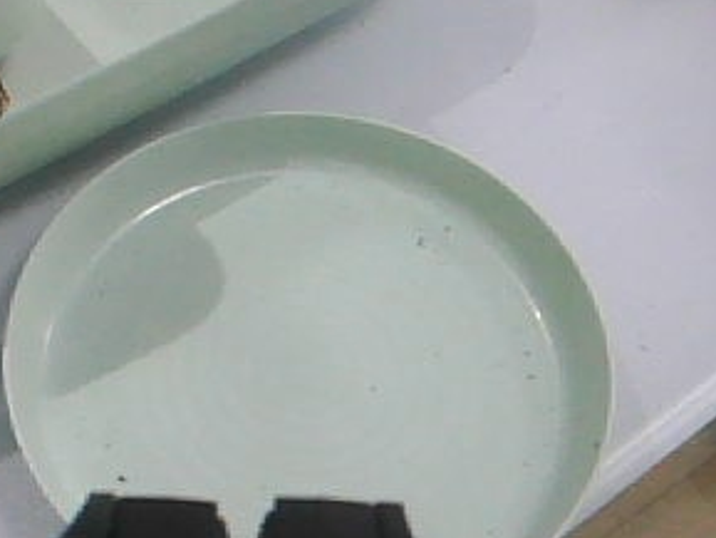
Query: Next, the distance between the spot at (x=224, y=271) and the spot at (x=657, y=256). Answer in millimeters. A rough figure will do.
Result: 152 mm.
Query: Next, the distance between the spot at (x=628, y=207) and the spot at (x=580, y=60). Answer in millimeters. A rough figure will do.
Result: 72 mm.
Query: Next, the distance between the spot at (x=224, y=286) and the spot at (x=75, y=531). Answer in millimeters. A rough figure will do.
Result: 298 mm.
Query: What is the depth value of the spot at (x=628, y=207) in millimeters? A rough figure will do.
Result: 447 mm.
Query: If I'm looking through this camera, how far away is the spot at (x=580, y=60) in millimeters? A rough figure will do.
Result: 487 mm.
Query: Camera distance of the spot at (x=657, y=256) in millimeters? A rough figure will do.
Result: 435 mm.
Query: Which object, the spot at (x=75, y=531) or the spot at (x=224, y=271), has more distance to the camera?
Result: The spot at (x=224, y=271).
